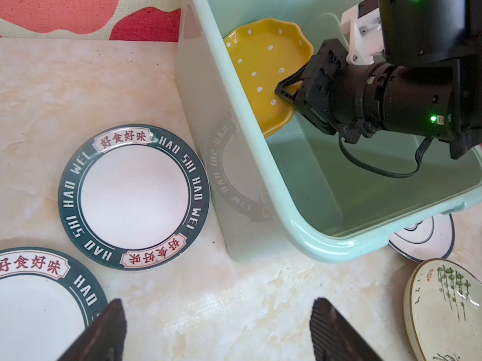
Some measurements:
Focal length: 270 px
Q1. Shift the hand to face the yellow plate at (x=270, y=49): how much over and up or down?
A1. Right by 8.1 cm, up by 3.8 cm.

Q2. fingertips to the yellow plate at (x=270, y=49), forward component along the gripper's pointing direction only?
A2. 36.7 cm.

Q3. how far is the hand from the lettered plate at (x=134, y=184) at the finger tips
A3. 28.8 cm.

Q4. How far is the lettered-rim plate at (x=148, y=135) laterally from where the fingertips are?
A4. Left by 9.6 cm.

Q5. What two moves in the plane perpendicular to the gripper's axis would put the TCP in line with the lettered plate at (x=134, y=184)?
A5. Left by 10.8 cm, down by 10.6 cm.

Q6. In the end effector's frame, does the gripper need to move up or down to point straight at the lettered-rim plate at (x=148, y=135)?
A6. Down.

